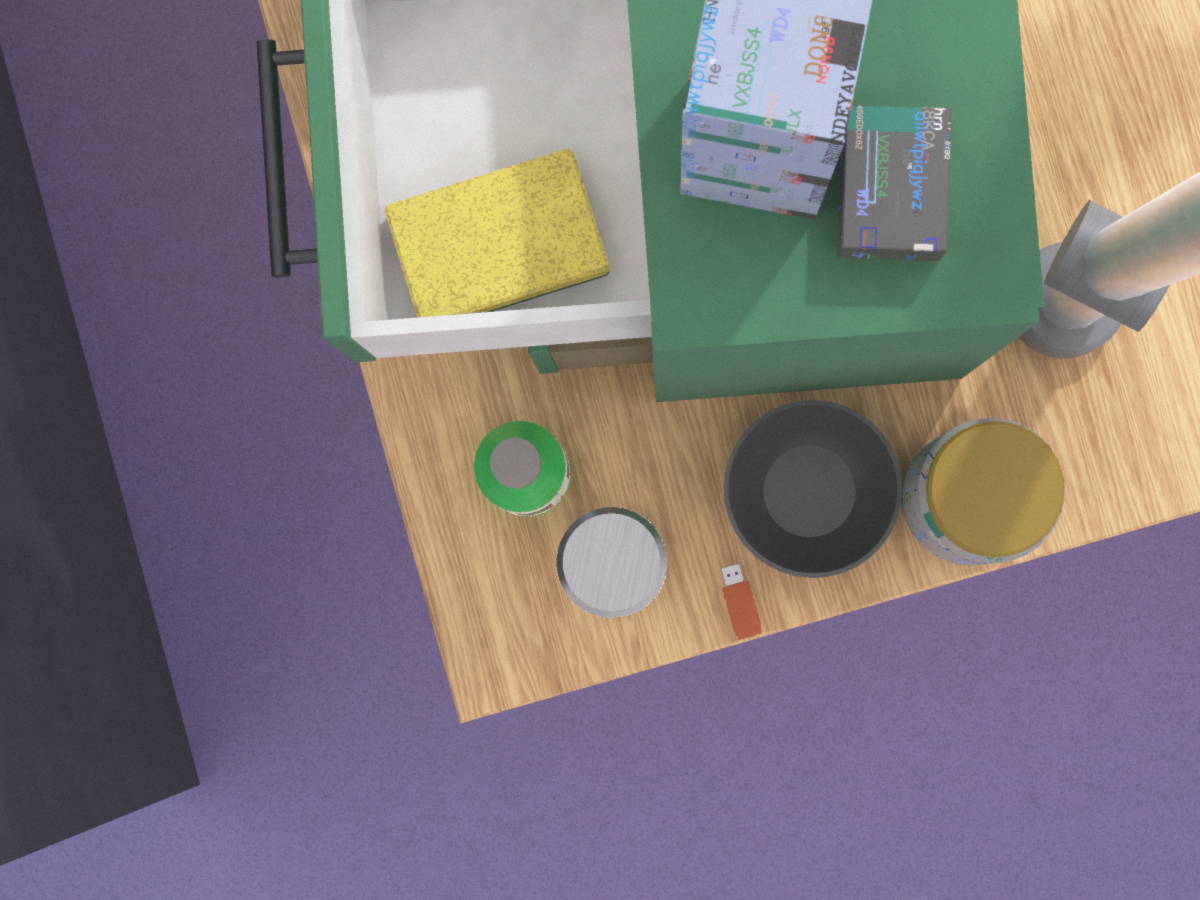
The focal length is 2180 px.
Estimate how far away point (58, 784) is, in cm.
169.5
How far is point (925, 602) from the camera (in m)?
2.14
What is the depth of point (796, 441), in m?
1.41
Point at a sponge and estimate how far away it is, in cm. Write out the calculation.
Location: (498, 238)
Edge pixels: (402, 269), (591, 210)
Size in pixels = √((591 − 402)² + (269 − 210)²) = 198 px
Physical size ≈ 11.3 cm
Distance = focal length × physical size / size in pixels = 2180 × 11.3 / 198 = 124.4 cm
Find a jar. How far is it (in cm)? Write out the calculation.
Location: (984, 493)
Edge pixels: (983, 418), (983, 563)
Size in pixels = 563 − 418 = 145 px
Physical size ≈ 8.7 cm
Distance = focal length × physical size / size in pixels = 2180 × 8.7 / 145 = 130.8 cm
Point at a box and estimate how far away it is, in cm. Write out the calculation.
Location: (770, 101)
Edge pixels: (689, 80), (849, 111)
Size in pixels = √((849 − 689)² + (111 − 80)²) = 163 px
Physical size ≈ 7.0 cm
Distance = focal length × physical size / size in pixels = 2180 × 7.0 / 163 = 93.6 cm
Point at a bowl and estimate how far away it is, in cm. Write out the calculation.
Location: (812, 488)
Edge pixels: (724, 489), (901, 489)
Size in pixels = 901 − 724 = 177 px
Physical size ≈ 11.2 cm
Distance = focal length × physical size / size in pixels = 2180 × 11.2 / 177 = 137.9 cm
